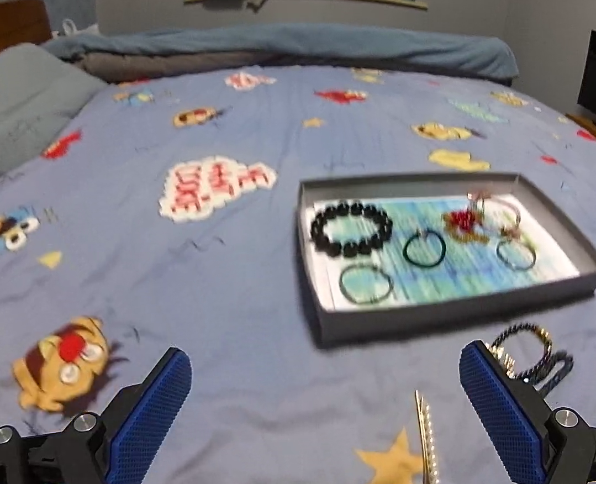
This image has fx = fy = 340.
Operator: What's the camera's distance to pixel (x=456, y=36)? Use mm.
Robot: 1061 millimeters
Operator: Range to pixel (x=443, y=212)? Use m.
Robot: 0.369 meters
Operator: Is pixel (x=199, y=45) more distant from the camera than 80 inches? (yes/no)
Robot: No
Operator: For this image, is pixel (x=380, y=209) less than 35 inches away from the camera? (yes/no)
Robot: Yes
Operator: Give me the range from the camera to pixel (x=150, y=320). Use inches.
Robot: 10.2 inches
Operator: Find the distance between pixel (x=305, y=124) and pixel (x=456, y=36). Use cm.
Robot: 96.4 centimeters
